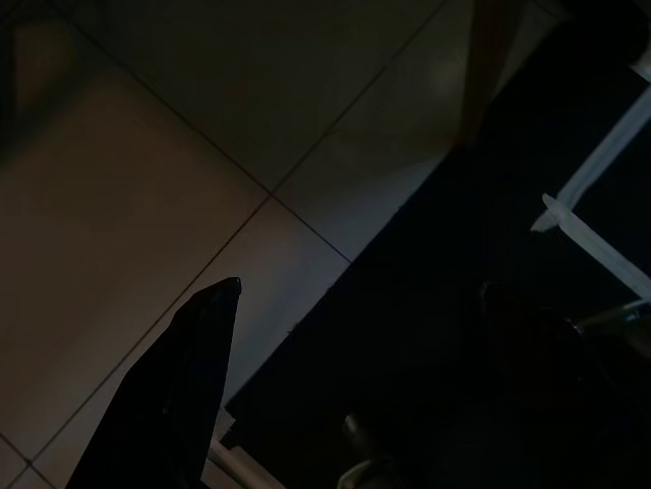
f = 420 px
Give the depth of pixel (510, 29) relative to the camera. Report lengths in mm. 371 mm.
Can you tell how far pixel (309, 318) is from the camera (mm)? 634 mm.
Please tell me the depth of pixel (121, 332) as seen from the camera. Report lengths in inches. 24.9 in.
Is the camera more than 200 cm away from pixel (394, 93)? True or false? False.
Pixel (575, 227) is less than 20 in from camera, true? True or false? False.
